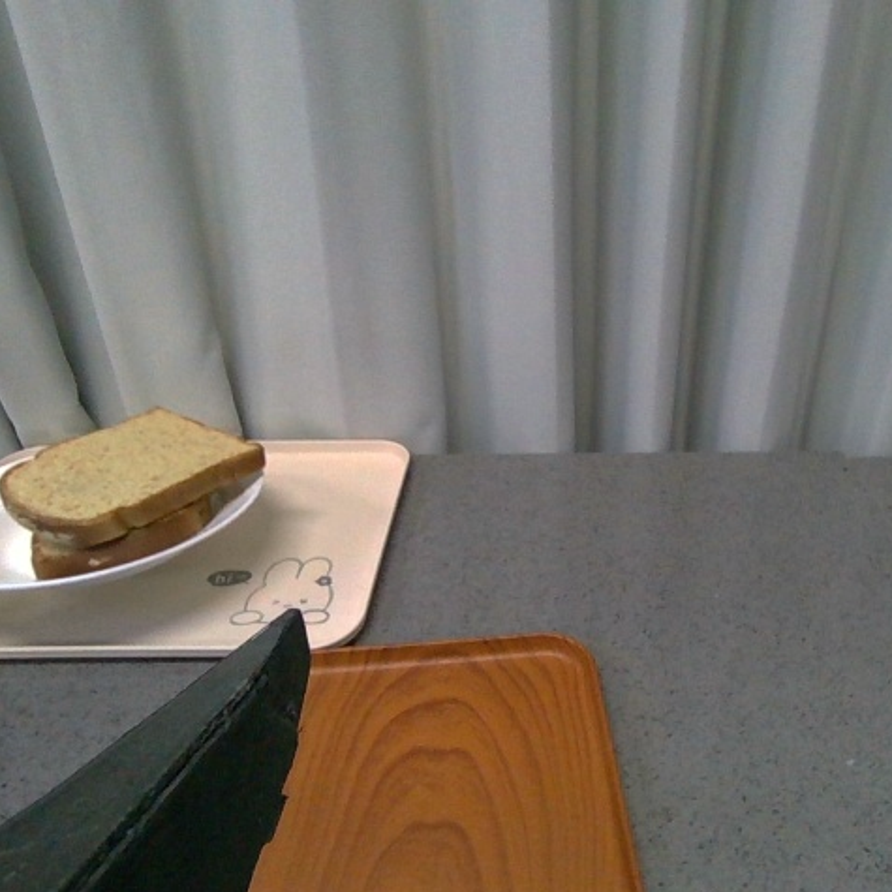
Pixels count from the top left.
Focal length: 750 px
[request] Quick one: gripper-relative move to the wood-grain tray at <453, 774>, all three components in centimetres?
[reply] Left: 5.6 cm; down: 28.1 cm; forward: 18.9 cm
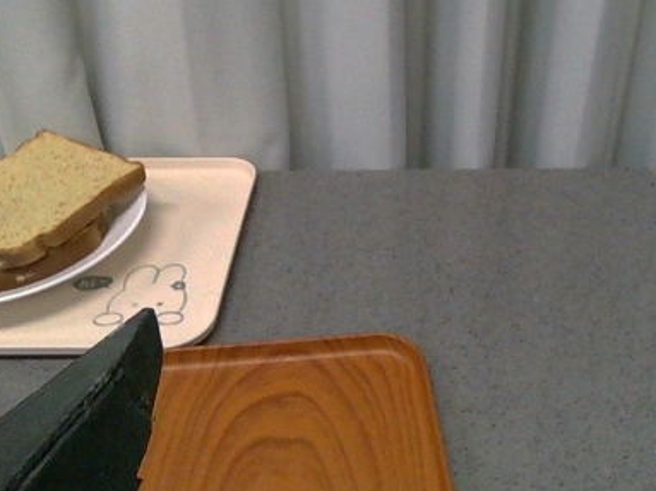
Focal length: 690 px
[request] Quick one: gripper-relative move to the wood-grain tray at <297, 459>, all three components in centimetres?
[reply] Left: 5.4 cm; down: 28.3 cm; forward: 19.0 cm
